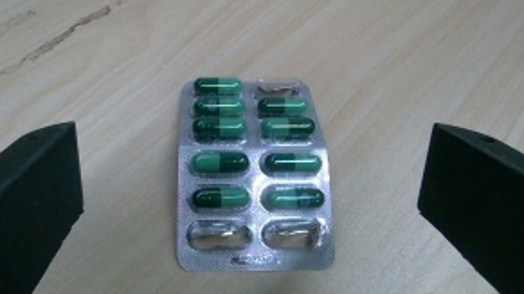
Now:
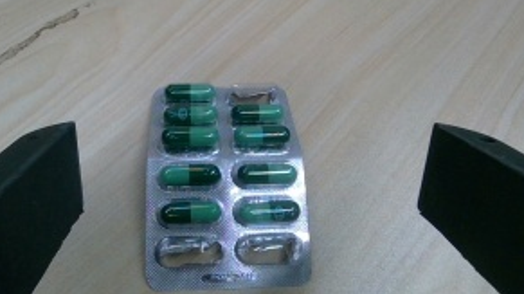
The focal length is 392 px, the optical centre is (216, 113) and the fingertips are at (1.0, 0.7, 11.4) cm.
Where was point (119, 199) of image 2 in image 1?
[152, 184]
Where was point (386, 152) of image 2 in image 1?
[406, 146]
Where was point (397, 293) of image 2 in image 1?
[417, 279]
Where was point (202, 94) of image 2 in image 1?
[229, 88]
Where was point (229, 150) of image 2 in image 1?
[257, 140]
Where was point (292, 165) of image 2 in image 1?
[317, 154]
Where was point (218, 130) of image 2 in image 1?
[246, 121]
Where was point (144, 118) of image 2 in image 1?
[175, 109]
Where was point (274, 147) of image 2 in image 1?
[299, 137]
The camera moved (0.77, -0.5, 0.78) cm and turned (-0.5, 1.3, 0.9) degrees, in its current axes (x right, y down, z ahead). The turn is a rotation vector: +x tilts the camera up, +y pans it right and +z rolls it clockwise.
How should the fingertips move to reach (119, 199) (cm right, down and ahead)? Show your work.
Match in image 1: (152, 184)
Lens distortion: small
With the camera's turn undone = (152, 184) rotated by (0.5, -1.3, -0.9) degrees = (144, 182)
Disparity in x = 144 − 119 = 25 px
Pixels from centre = 144 − 216 = -72 px
Depth = (focal length × move right − pixels from centre × move ahead) ÷ disparity = (392 × 0.77 − (-72) × 0.78) ÷ 25 = (301.84 − (-56.16)) ÷ 25 = 358 ÷ 25 = 14.3 cm
Right of the camera = (x − centre x) × depth ÷ focal length = (119 − 216) × 14.3 ÷ 392 = -3.5 cm
Down from the camera = (y − centre y) × depth ÷ focal length = (199 − 113) × 14.3 ÷ 392 = 3.1 cm
From the fingertips = (right, down, depth) − fingertips = (-3.5, 3.1, 14.3) − (1.0, 0.7, 11.4) = (-4.5, 2.4, 2.9) cm
Would the fingertips close on that exact spot? no
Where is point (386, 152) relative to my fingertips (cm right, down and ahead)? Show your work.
Match in image 1: (406, 146)
Lens distortion: small
With the camera's turn undone = (406, 146) rotated by (0.5, -1.3, -0.9) degrees = (395, 139)
Disparity in y = 139 − 152 = -13 px
Pixels from centre = 139 − 113 = 26 px
Depth = (focal length × move down − pixels from centre × move ahead) ÷ disparity = (392 × (-0.5) − 26 × 0.78) ÷ (-13) = (-196 − 20.28) ÷ (-13) = -216.28 ÷ (-13) = 16.6 cm
Right of the camera = (x − centre x) × depth ÷ focal length = (386 − 216) × 16.6 ÷ 392 = 7.2 cm
Down from the camera = (y − centre y) × depth ÷ focal length = (152 − 113) × 16.6 ÷ 392 = 1.7 cm
From the fingertips = (right, down, depth) − fingertips = (7.2, 1.7, 16.6) − (1.0, 0.7, 11.4) = (6.2, 1.0, 5.2) cm
Would the fingertips close on that exact spot? no
